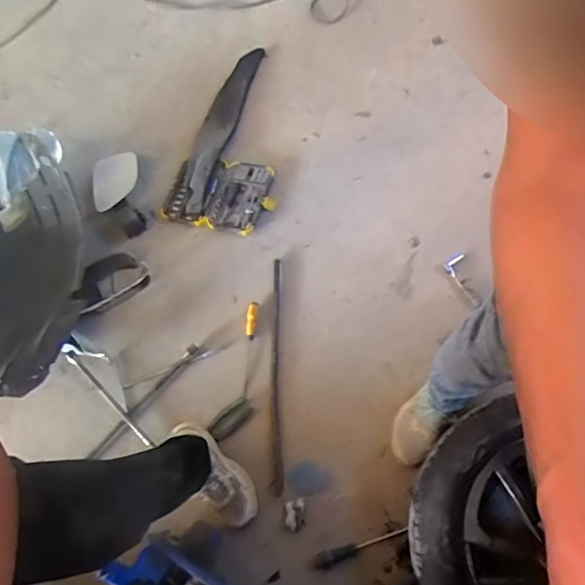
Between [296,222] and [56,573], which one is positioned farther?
[296,222]

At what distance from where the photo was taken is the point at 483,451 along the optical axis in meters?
1.095

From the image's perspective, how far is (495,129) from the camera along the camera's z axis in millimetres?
1622

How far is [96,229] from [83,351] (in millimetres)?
350

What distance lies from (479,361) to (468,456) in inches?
12.81

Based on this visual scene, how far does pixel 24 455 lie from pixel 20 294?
474mm

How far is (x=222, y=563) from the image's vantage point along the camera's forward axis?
1.205 m

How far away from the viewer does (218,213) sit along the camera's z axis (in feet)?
5.339

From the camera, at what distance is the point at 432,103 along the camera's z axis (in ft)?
5.622

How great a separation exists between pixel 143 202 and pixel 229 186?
0.270 metres

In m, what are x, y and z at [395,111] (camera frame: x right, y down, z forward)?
(0.340, -0.595, 1.723)

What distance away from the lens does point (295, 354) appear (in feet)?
4.663

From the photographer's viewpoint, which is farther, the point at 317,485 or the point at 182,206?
the point at 182,206

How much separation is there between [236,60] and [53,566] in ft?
5.743

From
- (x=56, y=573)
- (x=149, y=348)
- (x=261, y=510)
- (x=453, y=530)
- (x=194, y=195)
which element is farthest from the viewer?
(x=194, y=195)

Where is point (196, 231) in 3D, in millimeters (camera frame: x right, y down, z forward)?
(-298, -189, 1637)

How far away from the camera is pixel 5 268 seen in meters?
1.536

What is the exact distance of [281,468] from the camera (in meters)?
1.307

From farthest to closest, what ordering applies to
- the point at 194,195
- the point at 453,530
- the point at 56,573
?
the point at 194,195 → the point at 453,530 → the point at 56,573

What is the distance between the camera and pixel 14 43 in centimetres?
195.8

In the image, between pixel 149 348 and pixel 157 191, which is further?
pixel 157 191

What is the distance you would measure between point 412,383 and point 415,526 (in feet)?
1.222

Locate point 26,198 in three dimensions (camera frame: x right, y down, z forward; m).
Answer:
(-0.815, -0.288, 1.630)
